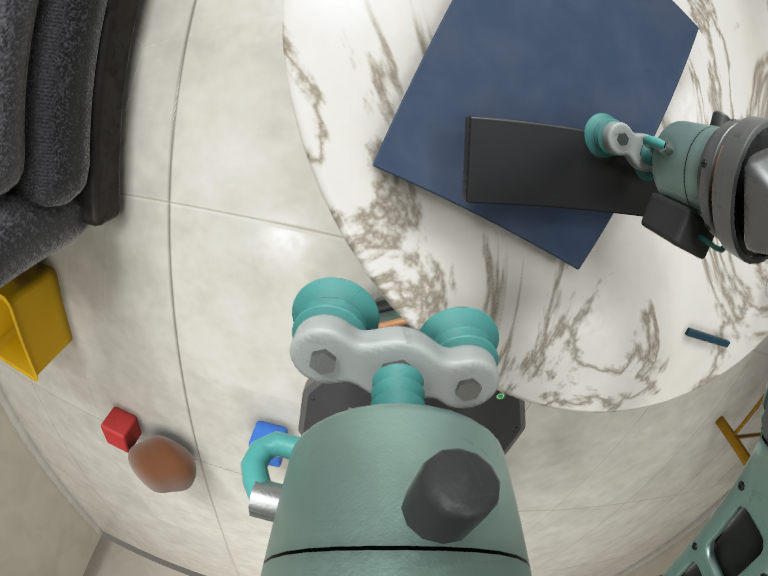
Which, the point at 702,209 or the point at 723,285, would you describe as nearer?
the point at 702,209

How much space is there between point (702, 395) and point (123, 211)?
92.35 inches

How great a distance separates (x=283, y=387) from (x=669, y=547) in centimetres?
420.7

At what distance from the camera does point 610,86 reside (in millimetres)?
230

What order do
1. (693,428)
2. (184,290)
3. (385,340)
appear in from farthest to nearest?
(693,428) → (184,290) → (385,340)

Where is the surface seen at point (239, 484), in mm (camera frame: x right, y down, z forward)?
(-692, 942, 1430)

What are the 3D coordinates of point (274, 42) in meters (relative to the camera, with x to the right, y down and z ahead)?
(-0.243, -0.544, 0.633)

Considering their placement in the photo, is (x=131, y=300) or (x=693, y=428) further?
(x=693, y=428)

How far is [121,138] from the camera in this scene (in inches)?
28.46

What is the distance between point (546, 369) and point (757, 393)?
6.909 ft

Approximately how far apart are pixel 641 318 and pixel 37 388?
2.538 meters

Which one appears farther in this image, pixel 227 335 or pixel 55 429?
pixel 55 429

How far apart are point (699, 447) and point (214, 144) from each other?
8.612 ft

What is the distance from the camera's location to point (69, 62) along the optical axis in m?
0.430

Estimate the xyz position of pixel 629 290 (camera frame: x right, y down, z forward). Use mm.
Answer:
(296, 3, 359)

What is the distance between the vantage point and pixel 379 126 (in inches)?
11.53

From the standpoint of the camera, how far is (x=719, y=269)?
33.8 centimetres

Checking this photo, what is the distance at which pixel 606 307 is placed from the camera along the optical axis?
37.1 centimetres

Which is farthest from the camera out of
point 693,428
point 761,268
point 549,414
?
point 693,428

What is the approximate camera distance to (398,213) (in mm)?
331

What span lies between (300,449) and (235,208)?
86.4 cm

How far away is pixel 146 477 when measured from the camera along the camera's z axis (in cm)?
108.0

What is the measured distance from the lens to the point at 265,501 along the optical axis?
0.198 feet
